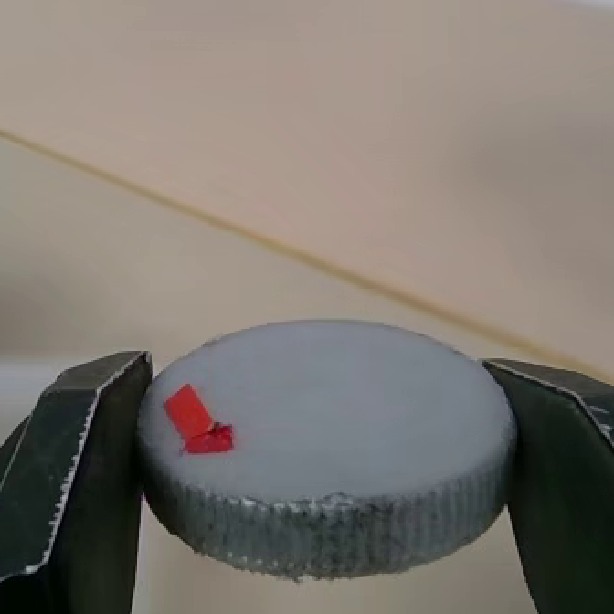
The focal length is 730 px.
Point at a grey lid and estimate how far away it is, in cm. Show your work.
Position in the image: (366, 465)
Opposite edges: (143, 449), (512, 449)
Size in pixels = 512 - 143 = 369 px
True size ~ 4.2 cm
Distance from the camera = focal length * true size / size in pixels = 730 * 4.2 / 369 = 8.3 cm
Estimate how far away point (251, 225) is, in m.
0.35
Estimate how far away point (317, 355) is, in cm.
10.1
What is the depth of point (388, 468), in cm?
7.7
